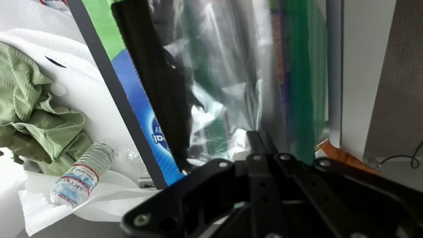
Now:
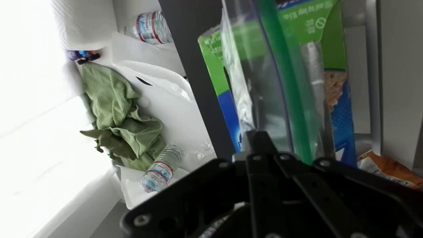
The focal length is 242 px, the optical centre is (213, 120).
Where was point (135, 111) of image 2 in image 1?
[46, 101]
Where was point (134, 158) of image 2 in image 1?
[50, 161]
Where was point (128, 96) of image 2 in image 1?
[35, 81]
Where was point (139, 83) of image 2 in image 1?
[51, 65]
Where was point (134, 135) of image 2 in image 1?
[45, 131]
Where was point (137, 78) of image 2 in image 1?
[47, 58]
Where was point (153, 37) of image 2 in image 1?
[57, 0]
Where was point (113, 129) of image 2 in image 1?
[15, 124]
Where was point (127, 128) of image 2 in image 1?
[37, 123]
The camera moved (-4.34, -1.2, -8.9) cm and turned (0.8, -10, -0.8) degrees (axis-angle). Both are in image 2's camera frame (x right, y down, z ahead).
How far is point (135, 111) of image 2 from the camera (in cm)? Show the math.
Same point in image 1: (46, 101)
Lens distortion: small
Without the rotation = (46, 101) rotated by (-0.8, 10, 0.8) degrees = (103, 104)
Shift in x = 103 - 135 = -32 px
Pixels from centre = 103 - 213 = -110 px
Depth = (focal length · move right - pixels from centre · move ahead) / shift = (242 · (-4.34) - (-110) · (-8.9)) / (-32) = (-1050.28 - 979) / (-32) = -2029.28 / (-32) = 63.4 cm
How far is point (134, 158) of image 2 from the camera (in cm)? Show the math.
Same point in image 1: (50, 161)
Lens distortion: small
Without the rotation = (50, 161) rotated by (-0.8, 10, 0.8) degrees = (105, 159)
Shift in x = 105 - 134 = -29 px
Pixels from centre = 105 - 213 = -108 px
Depth = (focal length · move right - pixels from centre · move ahead) / shift = (242 · (-4.34) - (-108) · (-8.9)) / (-29) = (-1050.28 - 961.2) / (-29) = -2011.48 / (-29) = 69.4 cm
